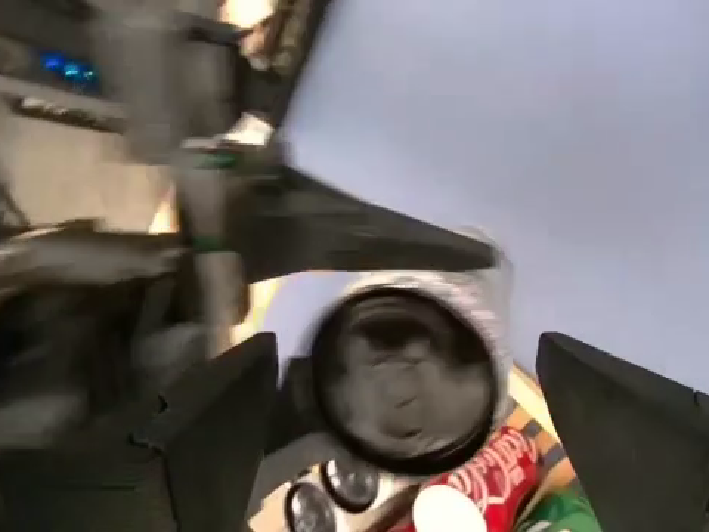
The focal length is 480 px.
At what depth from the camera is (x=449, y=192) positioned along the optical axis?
45.5cm

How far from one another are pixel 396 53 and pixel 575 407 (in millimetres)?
471

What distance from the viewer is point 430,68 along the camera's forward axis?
18.36 inches

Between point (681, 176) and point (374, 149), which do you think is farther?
point (374, 149)

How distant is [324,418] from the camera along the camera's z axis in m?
0.136

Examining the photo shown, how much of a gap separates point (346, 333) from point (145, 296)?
0.196 ft

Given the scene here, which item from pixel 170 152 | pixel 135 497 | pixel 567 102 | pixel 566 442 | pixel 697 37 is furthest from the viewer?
pixel 567 102

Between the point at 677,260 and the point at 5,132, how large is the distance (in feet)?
12.384

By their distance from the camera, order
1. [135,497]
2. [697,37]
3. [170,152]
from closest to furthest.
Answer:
[135,497], [170,152], [697,37]

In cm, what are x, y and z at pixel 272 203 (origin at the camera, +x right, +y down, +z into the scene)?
(-2.2, -1.7, 13.0)

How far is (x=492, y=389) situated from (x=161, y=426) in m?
0.079

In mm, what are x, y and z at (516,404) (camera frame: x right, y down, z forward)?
(140, 119, 408)

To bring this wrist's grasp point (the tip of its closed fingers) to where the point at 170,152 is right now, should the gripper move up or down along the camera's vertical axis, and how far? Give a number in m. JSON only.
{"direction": "up", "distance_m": 0.048}

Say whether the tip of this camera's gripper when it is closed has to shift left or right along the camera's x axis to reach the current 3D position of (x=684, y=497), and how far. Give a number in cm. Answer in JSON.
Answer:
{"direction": "right", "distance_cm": 3.3}

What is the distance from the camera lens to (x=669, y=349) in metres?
0.342

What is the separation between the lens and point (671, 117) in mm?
341

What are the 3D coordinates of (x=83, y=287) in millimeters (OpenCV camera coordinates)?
(-74, 6, 130)

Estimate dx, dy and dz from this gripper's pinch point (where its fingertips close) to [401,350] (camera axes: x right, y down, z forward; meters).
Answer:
(0.000, 0.002, 0.016)

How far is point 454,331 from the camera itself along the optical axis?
11.8 centimetres

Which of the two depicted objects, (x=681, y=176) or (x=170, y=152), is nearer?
(x=170, y=152)

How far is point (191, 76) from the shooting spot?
0.122 metres

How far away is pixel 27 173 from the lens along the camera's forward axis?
9.368ft

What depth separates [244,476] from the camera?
0.281 feet

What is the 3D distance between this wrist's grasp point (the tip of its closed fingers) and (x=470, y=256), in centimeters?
4.2

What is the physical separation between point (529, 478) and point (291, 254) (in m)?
0.317

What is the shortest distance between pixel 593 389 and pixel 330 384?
2.82 inches

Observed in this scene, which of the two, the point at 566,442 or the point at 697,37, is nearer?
the point at 566,442
